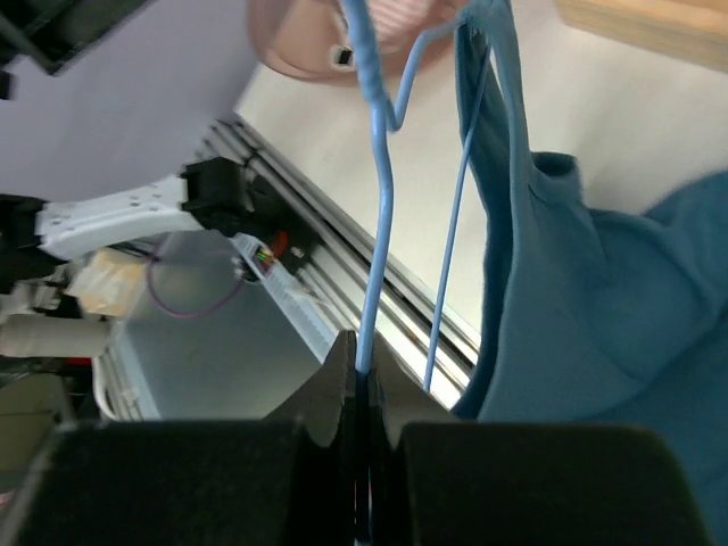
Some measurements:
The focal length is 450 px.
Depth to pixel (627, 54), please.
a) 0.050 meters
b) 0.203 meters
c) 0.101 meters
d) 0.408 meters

d

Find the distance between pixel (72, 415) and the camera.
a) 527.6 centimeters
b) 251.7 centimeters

b

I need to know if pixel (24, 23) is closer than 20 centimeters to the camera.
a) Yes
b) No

b

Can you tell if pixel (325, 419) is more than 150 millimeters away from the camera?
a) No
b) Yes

a

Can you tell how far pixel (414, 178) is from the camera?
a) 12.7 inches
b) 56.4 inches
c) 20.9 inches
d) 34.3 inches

c

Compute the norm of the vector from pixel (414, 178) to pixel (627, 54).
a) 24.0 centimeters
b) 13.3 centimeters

a

